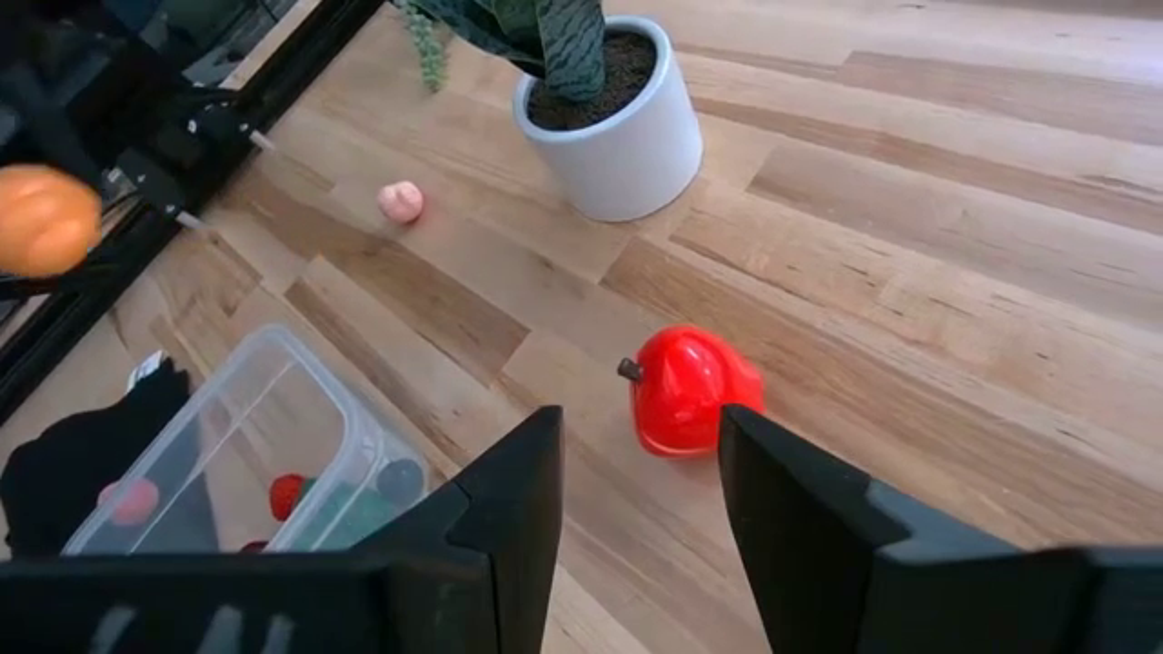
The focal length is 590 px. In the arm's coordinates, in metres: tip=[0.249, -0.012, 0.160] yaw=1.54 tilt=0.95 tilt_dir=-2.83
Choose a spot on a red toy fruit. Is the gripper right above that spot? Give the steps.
Red toy fruit: at (687, 375)
Where the gripper would land: (795, 560)
Gap right in the picture ≈ -0.025 m
Gap up in the picture ≈ 0.067 m
Picture right, in the arm's axes = (cos(yaw), sin(yaw)) = (cos(1.54), sin(1.54)) = (0.031, 1.000)
Picture up, in the arm's axes = (-sin(yaw), cos(yaw)) = (-1.000, 0.031)
Move = gap right × picture right + gap up × picture up = -0.025 × (0.031, 1.000) + 0.067 × (-1.000, 0.031) = (-0.068, -0.023) m
New position = tip + move = (0.249, -0.012) + (-0.068, -0.023) = (0.181, -0.035) m
Distance to move = √((-0.068)² + (-0.023)²) = 0.072 m
Lined up (within 0.02 m)? 0.072 ≥ 0.02, so no
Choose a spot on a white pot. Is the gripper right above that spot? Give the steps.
White pot: at (624, 162)
Where the gripper would land: (795, 560)
Gap right in the picture ≈ -0.050 m
Gap up in the picture ≈ 0.201 m
Picture right, in the arm's axes = (cos(yaw), sin(yaw)) = (cos(1.54), sin(1.54)) = (0.031, 1.000)
Picture up, in the arm's axes = (-sin(yaw), cos(yaw)) = (-1.000, 0.031)
Move = gap right × picture right + gap up × picture up = -0.050 × (0.031, 1.000) + 0.201 × (-1.000, 0.031) = (-0.203, -0.044) m
New position = tip + move = (0.249, -0.012) + (-0.203, -0.044) = (0.046, -0.056) m
Distance to move = √((-0.203)² + (-0.044)²) = 0.208 m
Lined up (within 0.02 m)? 0.208 ≥ 0.02, so no
